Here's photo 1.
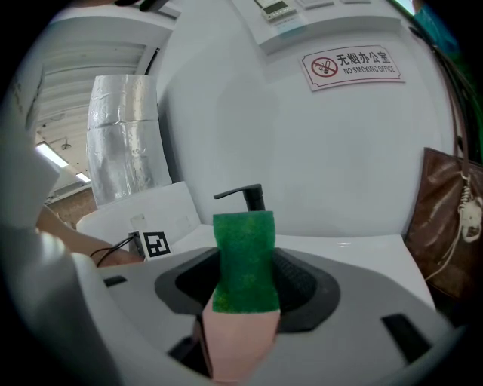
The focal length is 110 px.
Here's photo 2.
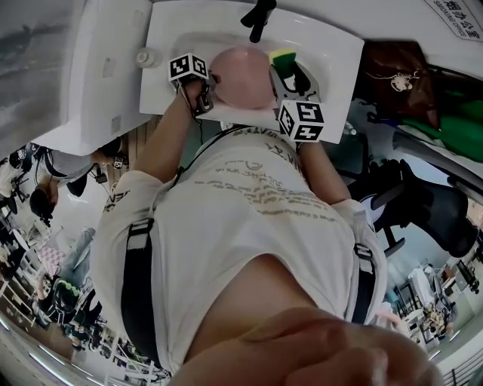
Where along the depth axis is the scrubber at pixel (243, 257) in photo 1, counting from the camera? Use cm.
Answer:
9.1 centimeters
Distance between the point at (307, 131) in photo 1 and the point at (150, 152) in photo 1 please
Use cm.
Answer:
62.8 centimeters
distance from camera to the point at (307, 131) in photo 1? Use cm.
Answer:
23.4 centimeters
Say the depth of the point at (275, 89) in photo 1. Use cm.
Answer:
23.6 centimeters
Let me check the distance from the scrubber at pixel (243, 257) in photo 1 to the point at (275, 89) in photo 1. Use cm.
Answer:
37.1 centimeters
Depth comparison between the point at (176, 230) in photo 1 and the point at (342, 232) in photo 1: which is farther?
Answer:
the point at (176, 230) in photo 1
